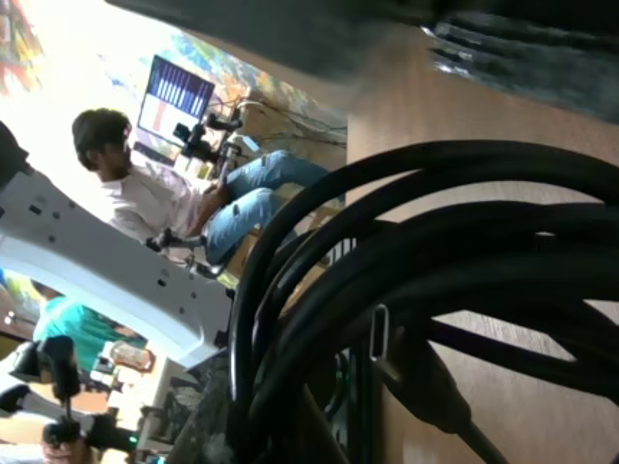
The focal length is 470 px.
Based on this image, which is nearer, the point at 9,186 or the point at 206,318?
the point at 9,186

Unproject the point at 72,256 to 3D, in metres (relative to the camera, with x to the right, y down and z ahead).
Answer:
(-0.167, 0.017, 0.315)

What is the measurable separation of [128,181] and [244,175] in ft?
1.59

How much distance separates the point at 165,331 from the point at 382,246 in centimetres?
31.4

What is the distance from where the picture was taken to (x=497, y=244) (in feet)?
0.28

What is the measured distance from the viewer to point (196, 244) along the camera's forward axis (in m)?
1.82

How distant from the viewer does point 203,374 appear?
0.39 metres

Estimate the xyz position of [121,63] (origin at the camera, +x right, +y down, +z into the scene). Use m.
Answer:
(-1.042, -0.930, 2.478)

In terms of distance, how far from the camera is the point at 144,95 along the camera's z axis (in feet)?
8.11

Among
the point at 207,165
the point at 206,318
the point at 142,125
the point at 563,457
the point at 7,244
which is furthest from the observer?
the point at 142,125

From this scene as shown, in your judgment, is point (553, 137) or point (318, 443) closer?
point (318, 443)

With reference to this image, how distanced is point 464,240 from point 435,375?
1.40 inches

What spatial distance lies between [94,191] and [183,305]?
68.24 inches

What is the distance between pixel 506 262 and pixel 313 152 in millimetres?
2446

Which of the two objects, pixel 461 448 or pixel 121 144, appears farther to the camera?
pixel 121 144

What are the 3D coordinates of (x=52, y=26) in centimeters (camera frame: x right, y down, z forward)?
(-140.1, -112.0, 239.8)

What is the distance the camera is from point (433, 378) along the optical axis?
0.339 feet

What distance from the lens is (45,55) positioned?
2.49 metres

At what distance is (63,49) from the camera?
245.9cm

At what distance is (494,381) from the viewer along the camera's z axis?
0.33 meters

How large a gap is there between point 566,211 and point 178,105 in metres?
2.63

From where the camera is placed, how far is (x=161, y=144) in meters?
2.52

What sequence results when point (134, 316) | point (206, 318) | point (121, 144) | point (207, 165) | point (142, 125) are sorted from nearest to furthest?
point (134, 316), point (206, 318), point (121, 144), point (207, 165), point (142, 125)
